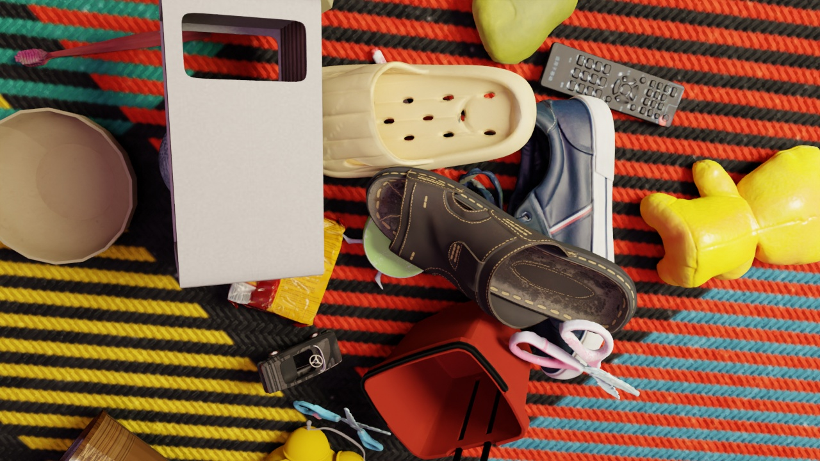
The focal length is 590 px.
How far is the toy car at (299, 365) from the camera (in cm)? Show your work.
Edge pixels: (260, 378), (338, 345)
Real span across the line of sight ≈ 9.2 cm
Span in pixels = sqrt((338 - 260)^2 + (378 - 345)^2) = 85 px
Distance = focal length * real span / span in pixels = 590 * 9.2 / 85 = 63.9 cm
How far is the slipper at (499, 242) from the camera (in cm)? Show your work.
Edge pixels: (366, 191), (624, 326)
Real span across the line of sight ≈ 26.4 cm
Span in pixels = sqrt((624 - 366)^2 + (326 - 191)^2) = 291 px
Distance = focal length * real span / span in pixels = 590 * 26.4 / 291 = 53.5 cm
